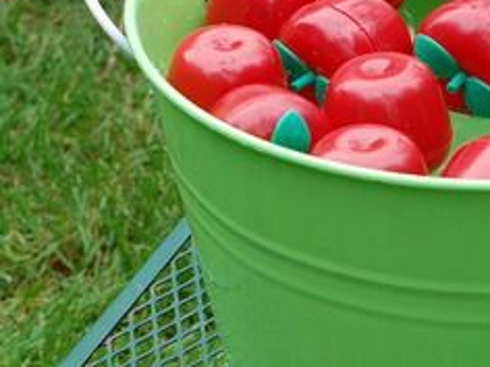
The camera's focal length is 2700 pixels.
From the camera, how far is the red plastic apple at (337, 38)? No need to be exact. 1.7 metres
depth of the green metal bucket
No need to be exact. 1.5 metres
